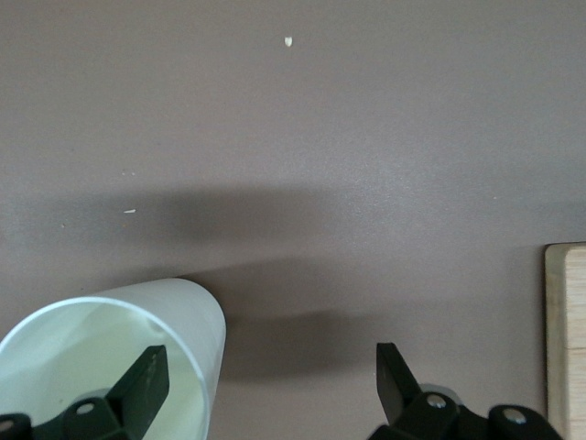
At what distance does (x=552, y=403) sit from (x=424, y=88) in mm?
185

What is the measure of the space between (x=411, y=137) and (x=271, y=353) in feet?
0.47

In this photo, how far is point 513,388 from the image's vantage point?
198 millimetres

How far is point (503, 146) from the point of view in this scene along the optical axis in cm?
19.2

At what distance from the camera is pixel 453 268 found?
195mm

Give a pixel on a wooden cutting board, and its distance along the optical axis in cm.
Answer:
(568, 330), 18.1 cm

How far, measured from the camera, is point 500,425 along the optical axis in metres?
0.09

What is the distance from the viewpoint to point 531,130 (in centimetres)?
19.2

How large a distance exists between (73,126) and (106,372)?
0.430 feet

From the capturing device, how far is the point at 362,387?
19.8 centimetres

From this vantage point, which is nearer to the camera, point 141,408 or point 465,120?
point 141,408

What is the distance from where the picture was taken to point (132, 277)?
0.20 meters

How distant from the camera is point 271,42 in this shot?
0.19m

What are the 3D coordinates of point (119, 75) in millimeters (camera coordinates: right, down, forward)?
(-96, -80, 192)

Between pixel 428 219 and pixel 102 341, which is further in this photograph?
pixel 428 219

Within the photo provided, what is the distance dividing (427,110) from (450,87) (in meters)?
0.02

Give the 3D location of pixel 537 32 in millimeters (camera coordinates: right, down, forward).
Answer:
(131, -102, 190)

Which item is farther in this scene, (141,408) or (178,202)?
(178,202)
